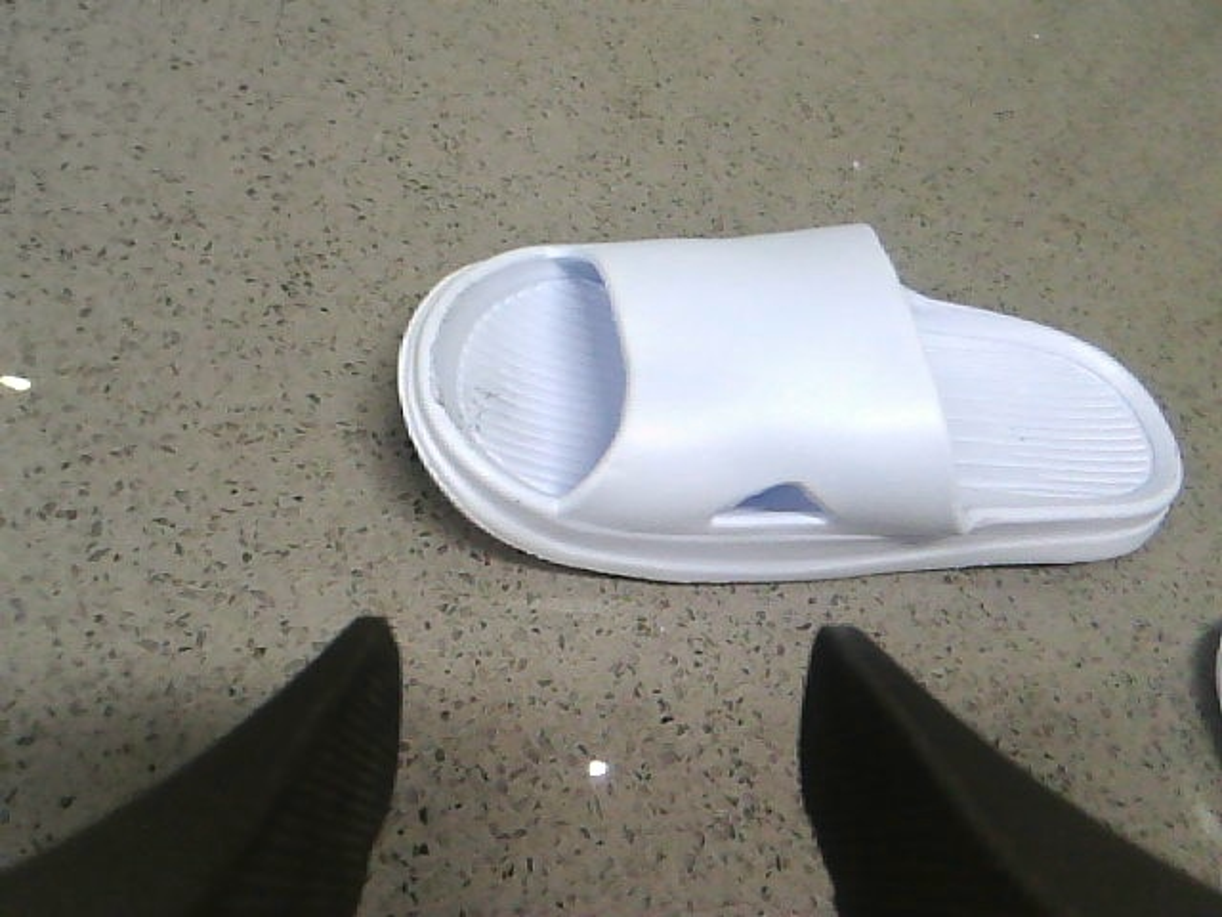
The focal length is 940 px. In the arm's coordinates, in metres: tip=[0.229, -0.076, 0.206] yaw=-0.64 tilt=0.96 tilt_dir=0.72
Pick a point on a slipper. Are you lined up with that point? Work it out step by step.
Slipper: pixel (673, 409)
Spot straight below the gripper: (450, 822)
Offset right in the image ≈ 0.032 m
Offset up in the image ≈ 0.082 m
Image right, in the arm's axes = (cos(yaw), sin(yaw)) = (cos(-0.64), sin(-0.64)) = (0.802, -0.597)
Image up, in the arm's axes = (-sin(yaw), cos(yaw)) = (0.597, 0.802)
Move = offset right × image right + offset up × image up = 0.032 × (0.802, -0.597) + 0.082 × (0.597, 0.802) = (0.075, 0.047) m
New position = tip + move = (0.229, -0.076) + (0.075, 0.047) = (0.304, -0.029) m
Length of the move = √(0.075² + 0.047²) = 0.089 m
Lined up (within 0.02 m)? 0.089 ≥ 0.02, so no
